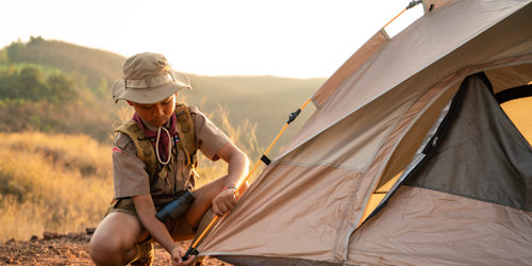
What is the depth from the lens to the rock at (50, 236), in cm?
329.3
